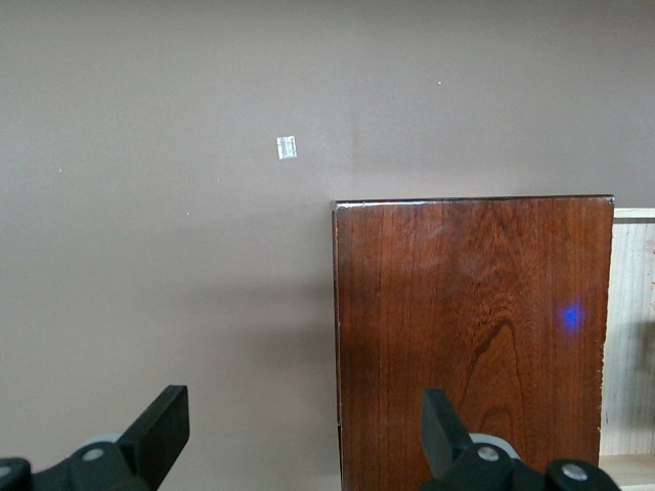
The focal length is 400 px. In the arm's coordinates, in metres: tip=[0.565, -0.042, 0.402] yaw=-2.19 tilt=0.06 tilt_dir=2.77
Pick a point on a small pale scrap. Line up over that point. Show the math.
Small pale scrap: pixel (285, 142)
Where the gripper would land: (319, 252)
Gap right in the image ≈ -0.045 m
Gap up in the image ≈ 0.152 m
Image right, in the arm's axes = (cos(yaw), sin(yaw)) = (cos(-2.19), sin(-2.19)) = (-0.580, -0.814)
Image up, in the arm's axes = (-sin(yaw), cos(yaw)) = (0.814, -0.580)
Move = gap right · image right + gap up · image up = -0.045 · (-0.580, -0.814) + 0.152 · (0.814, -0.580) = (0.150, -0.052) m
Target = tip + move = (0.565, -0.042) + (0.150, -0.052) = (0.715, -0.094) m
Distance to move = √(0.150² + (-0.052)²) = 0.159 m
Already lined up (within 0.02 m)? 0.159 ≥ 0.02, so no
